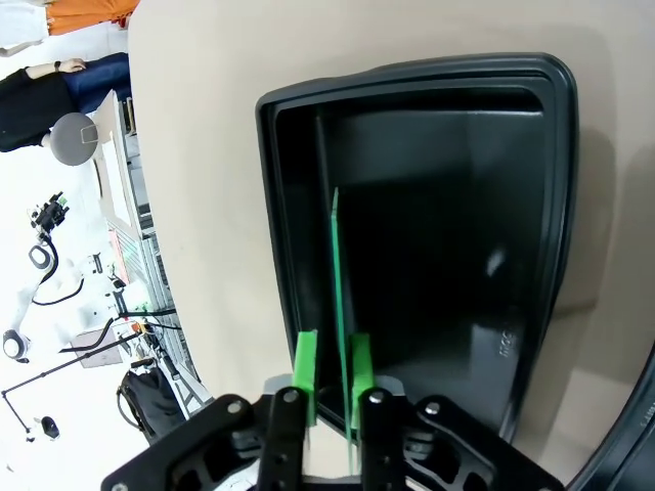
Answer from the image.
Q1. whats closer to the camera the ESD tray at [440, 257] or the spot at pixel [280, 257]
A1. The ESD tray at [440, 257], it seems.

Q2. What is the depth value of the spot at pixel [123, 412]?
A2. 149.1 centimeters, roughly.

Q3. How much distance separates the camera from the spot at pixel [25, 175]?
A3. I'd say 188.6 centimeters.

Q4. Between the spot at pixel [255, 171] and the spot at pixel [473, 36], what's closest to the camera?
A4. The spot at pixel [473, 36] sits closer.

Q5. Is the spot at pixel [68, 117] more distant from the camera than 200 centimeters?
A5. no

